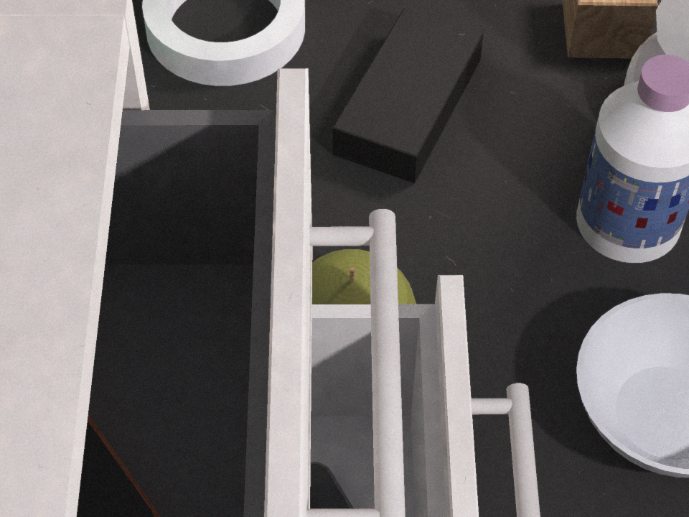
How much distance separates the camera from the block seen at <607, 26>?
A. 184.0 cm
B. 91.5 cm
B
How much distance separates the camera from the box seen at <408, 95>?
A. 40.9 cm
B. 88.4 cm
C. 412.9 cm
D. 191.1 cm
B
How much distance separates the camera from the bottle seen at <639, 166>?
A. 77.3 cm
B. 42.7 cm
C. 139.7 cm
A
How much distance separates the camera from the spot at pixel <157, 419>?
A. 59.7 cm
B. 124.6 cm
A
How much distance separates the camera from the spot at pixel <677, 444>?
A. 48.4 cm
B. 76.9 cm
B
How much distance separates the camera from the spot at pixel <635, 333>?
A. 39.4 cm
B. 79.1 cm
B
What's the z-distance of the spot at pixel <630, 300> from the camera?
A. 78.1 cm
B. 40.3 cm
A
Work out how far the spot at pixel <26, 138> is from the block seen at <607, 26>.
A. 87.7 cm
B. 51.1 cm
B
